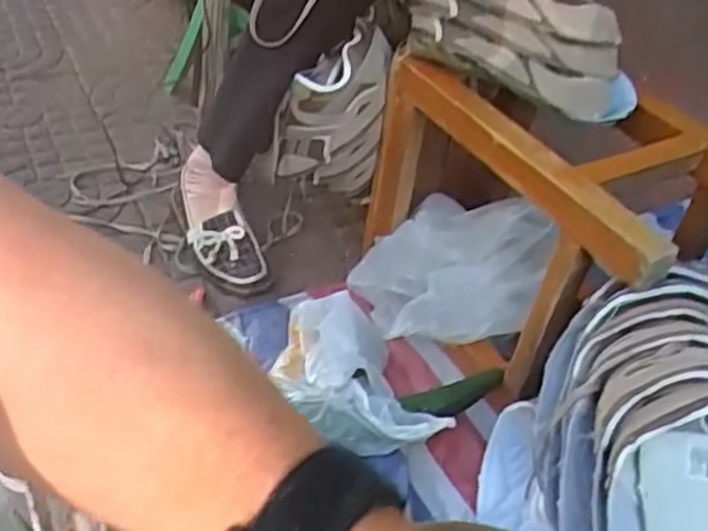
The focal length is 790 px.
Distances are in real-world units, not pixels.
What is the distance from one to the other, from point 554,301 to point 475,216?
16.5 cm

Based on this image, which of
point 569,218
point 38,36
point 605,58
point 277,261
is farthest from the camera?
point 38,36

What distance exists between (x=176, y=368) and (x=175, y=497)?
0.035 meters

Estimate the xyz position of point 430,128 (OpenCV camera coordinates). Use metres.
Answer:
(0.085, -0.153, 0.886)

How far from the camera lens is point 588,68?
79.1 centimetres

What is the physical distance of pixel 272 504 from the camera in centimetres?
20.0

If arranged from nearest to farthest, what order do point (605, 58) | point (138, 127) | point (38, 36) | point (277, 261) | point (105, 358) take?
1. point (105, 358)
2. point (605, 58)
3. point (277, 261)
4. point (138, 127)
5. point (38, 36)

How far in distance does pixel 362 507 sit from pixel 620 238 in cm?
54.2

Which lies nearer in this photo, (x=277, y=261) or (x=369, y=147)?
(x=369, y=147)

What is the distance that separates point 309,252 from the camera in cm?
107.5

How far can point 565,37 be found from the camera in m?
0.777

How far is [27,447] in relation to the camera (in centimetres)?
22.6

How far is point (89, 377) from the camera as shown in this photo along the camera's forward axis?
0.713ft

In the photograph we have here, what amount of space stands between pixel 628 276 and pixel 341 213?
55.1 cm

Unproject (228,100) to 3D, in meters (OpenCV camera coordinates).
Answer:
(-0.153, -0.202, 0.957)

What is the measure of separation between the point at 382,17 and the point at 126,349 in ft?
2.484

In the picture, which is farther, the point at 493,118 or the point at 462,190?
the point at 462,190

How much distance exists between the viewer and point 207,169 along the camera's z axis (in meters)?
1.024

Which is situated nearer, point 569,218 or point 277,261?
point 569,218

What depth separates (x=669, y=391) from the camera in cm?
58.7

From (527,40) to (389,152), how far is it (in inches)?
8.88

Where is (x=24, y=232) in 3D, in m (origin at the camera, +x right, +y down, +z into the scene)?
(-0.099, -0.010, 0.233)

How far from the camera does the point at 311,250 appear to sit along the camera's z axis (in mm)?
1073
